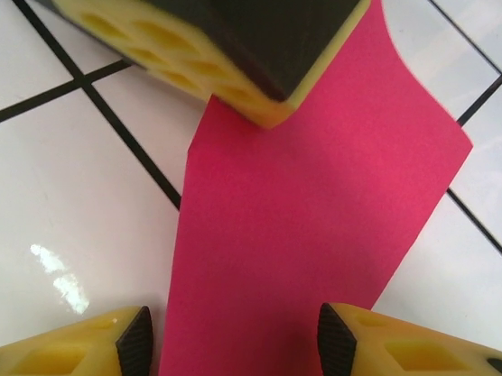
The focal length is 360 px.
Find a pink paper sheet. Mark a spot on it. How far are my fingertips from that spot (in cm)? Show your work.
Where the fingertips would meet: at (236, 324), depth ≈ 9.3 cm
Pink paper sheet: at (303, 212), depth ≈ 11.9 cm
Ahead = object depth − fingertip depth = 11.9 − 9.3 = 2.6 cm
Right of the fingertips ≈ 2.3 cm
Down from the fingertips ≈ -2.8 cm
Straight-line distance = √(ahead² + right² + down²) = √(2.6² + 2.3² + (-2.8)²) = 4.5 cm
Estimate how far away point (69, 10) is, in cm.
6.6
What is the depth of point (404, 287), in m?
0.13
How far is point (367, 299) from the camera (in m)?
0.12
